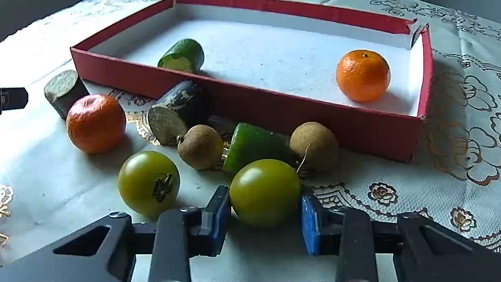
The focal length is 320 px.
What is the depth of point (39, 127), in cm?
22.7
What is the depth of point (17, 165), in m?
0.186
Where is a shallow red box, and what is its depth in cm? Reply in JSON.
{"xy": [250, 100], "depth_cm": 20.6}
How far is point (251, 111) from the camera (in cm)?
21.3
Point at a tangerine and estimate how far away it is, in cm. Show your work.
Location: (362, 75)
Edges: (335, 76), (390, 76)
Apparent size = 390 - 335 = 55 px
Actual size ≈ 4.3 cm
Distance from the camera = focal length × actual size / apparent size = 320 × 4.3 / 55 = 25.0 cm
